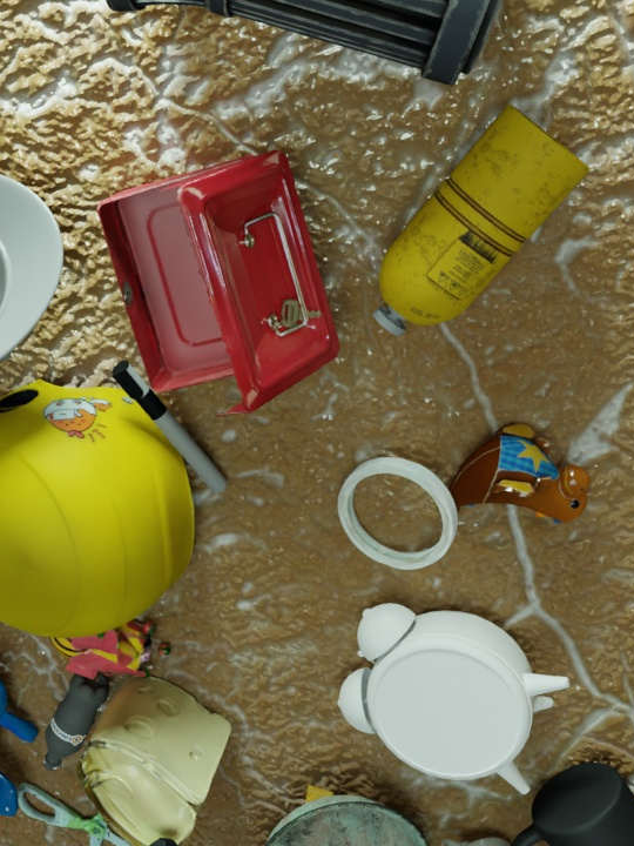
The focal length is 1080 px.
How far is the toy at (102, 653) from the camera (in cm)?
93.5
